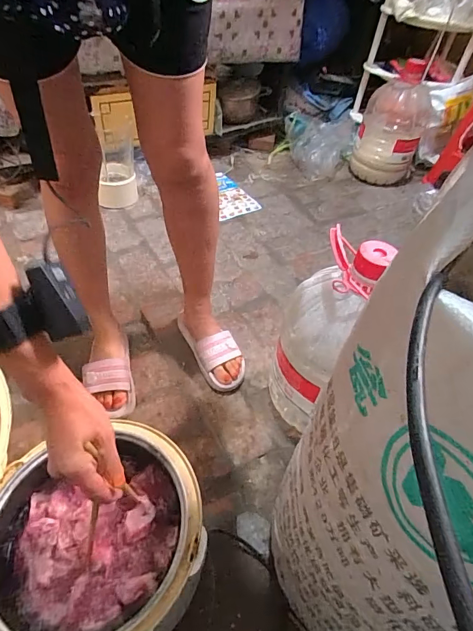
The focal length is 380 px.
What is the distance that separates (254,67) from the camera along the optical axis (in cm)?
141.9

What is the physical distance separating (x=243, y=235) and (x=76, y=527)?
91.5 centimetres

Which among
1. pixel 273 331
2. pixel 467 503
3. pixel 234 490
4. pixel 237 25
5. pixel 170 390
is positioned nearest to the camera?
pixel 467 503

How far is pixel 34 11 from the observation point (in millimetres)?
300

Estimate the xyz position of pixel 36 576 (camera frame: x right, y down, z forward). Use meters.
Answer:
(-0.239, 0.313, 0.458)

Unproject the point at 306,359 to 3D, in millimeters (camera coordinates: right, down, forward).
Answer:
(115, 72, 625)

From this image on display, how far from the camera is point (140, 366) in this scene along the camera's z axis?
849 millimetres

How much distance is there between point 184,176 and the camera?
60.6 centimetres

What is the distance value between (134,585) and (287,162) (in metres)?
1.465

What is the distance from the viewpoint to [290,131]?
61.91 inches

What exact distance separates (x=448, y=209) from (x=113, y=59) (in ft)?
3.965

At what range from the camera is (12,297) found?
1.092 feet

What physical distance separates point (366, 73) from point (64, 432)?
174.3 centimetres

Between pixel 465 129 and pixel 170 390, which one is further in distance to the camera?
pixel 465 129

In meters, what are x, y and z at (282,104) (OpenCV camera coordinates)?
(0.184, -0.849, 1.536)

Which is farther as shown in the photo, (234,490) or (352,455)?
(234,490)

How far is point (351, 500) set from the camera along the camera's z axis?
0.984ft

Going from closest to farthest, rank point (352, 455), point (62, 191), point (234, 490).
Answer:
point (352, 455), point (62, 191), point (234, 490)

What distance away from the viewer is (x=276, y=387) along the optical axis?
753 millimetres

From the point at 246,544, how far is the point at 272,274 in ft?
2.234

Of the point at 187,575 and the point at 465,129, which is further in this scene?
the point at 465,129

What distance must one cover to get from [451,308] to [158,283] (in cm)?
91.2

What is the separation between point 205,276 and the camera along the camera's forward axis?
2.570 feet
